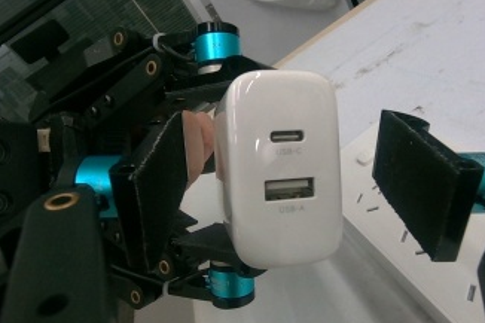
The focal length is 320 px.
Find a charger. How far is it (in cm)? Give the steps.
Location: (275, 140)
Edge pixels: (272, 70), (282, 266)
Size in pixels = √((282 - 272)² + (266 - 70)²) = 196 px
Actual size ≈ 4.9 cm
Depth = focal length · actual size / size in pixels = 320 · 4.9 / 196 = 8.0 cm
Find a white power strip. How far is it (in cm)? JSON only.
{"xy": [441, 282], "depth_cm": 15.3}
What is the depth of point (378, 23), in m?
0.483
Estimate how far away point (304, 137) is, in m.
0.081
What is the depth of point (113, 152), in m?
0.147
